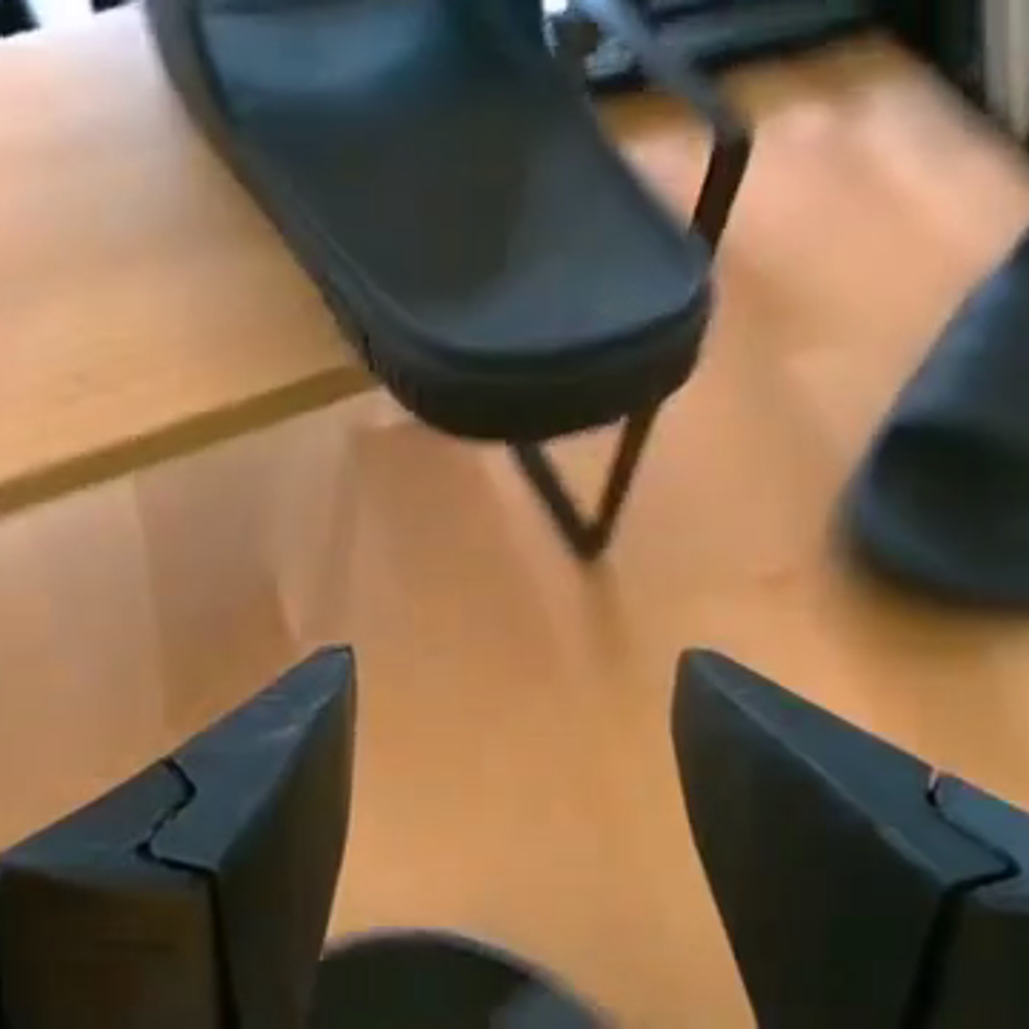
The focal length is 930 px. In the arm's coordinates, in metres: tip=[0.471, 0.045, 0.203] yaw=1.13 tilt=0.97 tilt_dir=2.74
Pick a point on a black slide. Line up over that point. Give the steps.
Black slide: at (1007, 484)
Spot straight below the gripper: (500, 967)
Error right in the image ≈ 0.189 m
Error up in the image ≈ 0.153 m
Image right, in the arm's axes = (cos(yaw), sin(yaw)) = (cos(1.13), sin(1.13)) = (0.427, 0.904)
Image up, in the arm's axes = (-sin(yaw), cos(yaw)) = (-0.904, 0.427)
Move = error right × image right + error up × image up = 0.189 × (0.427, 0.904) + 0.153 × (-0.904, 0.427) = (-0.058, 0.236) m
New position = tip + move = (0.471, 0.045) + (-0.058, 0.236) = (0.413, 0.281) m
Distance to move = √((-0.058)² + 0.236²) = 0.243 m
Lined up to begin with (within 0.02 m)? 0.243 ≥ 0.02, so no
